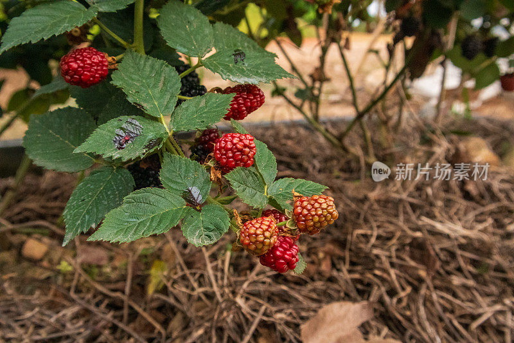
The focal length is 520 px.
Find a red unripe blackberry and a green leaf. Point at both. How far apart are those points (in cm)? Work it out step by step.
Red unripe blackberry: pixel (84, 67), depth ≈ 24.5 cm
Green leaf: pixel (142, 216), depth ≈ 21.9 cm
Gap in the image plane ≈ 7.5 cm
Depth gap = 24.5 - 21.9 = 2.6 cm
Straight-line distance = √(gap in the image plane² + depth gap²) = √(7.5² + 2.6²) = 7.9 cm
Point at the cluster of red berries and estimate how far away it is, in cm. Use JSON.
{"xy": [281, 239], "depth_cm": 23.0}
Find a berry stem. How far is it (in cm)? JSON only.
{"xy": [111, 33], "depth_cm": 25.1}
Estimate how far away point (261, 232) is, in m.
0.21
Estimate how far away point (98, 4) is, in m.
0.25
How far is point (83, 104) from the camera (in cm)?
30.2
